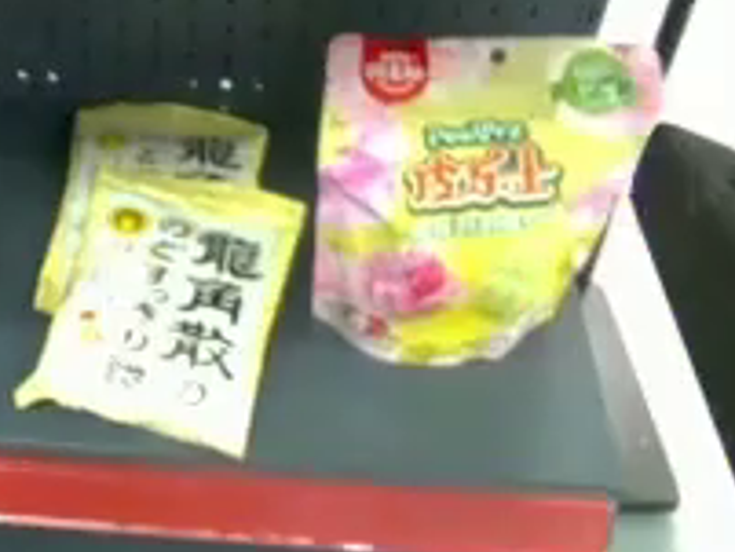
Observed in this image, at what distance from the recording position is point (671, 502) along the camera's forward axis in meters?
1.333

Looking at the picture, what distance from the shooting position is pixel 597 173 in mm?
676

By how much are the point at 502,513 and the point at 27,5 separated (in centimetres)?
43.9

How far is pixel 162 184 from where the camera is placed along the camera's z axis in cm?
77.0

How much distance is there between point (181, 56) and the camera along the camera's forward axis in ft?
2.691

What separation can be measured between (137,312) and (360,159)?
16.0 centimetres

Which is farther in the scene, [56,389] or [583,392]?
[583,392]

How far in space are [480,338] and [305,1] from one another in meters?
0.245

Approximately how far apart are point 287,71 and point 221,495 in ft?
1.019

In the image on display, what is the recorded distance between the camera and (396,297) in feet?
2.327

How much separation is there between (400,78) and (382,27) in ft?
0.662

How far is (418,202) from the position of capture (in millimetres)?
665

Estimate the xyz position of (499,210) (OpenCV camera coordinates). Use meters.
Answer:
(0.067, -0.036, 0.678)

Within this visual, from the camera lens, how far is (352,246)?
68.7cm

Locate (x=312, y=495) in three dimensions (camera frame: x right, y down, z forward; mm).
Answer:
(-33, 123, 691)

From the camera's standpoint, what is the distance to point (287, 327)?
2.461 feet

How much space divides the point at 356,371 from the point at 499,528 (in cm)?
11.7

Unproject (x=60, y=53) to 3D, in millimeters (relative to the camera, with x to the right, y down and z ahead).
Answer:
(-212, -155, 810)

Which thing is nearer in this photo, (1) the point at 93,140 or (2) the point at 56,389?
(2) the point at 56,389

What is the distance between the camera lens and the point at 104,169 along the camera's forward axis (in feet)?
2.509
